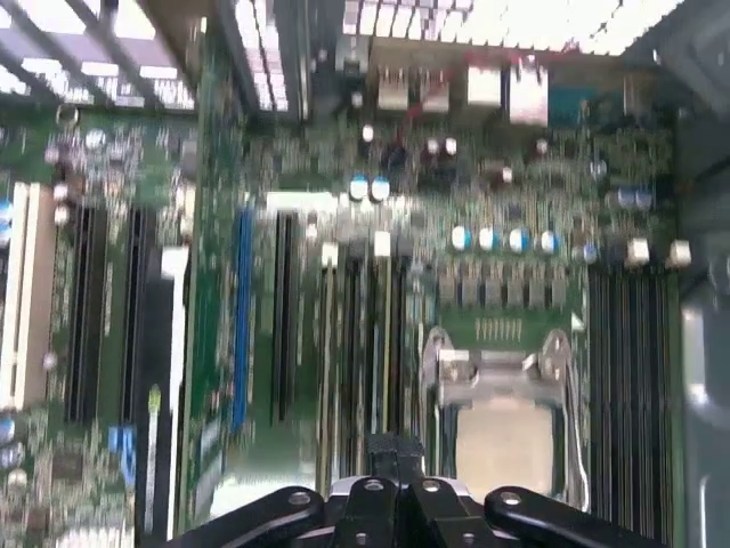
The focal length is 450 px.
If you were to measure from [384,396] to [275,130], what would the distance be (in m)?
0.13

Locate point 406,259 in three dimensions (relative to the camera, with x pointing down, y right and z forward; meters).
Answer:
(-0.009, 0.019, 0.194)

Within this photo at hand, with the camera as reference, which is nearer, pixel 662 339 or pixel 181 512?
pixel 181 512

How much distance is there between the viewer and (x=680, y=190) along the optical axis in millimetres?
214

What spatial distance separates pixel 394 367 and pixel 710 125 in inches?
6.91

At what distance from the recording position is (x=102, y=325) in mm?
187

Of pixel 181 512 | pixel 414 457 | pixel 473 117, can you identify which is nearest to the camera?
pixel 181 512

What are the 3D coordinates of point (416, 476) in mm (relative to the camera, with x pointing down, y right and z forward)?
(58, 16, 133)

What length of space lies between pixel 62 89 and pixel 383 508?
0.20 meters

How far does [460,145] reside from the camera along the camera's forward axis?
0.21m

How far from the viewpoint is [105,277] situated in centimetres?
18.9

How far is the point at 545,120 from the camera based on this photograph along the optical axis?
0.599 feet

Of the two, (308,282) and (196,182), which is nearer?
(196,182)

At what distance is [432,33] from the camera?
6.57 inches

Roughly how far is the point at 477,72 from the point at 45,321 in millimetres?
202

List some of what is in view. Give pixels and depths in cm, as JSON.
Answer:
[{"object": "silver CPU socket", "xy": [502, 424], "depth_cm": 19.5}]

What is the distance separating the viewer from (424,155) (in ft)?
0.67

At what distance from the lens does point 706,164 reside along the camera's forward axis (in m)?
0.20
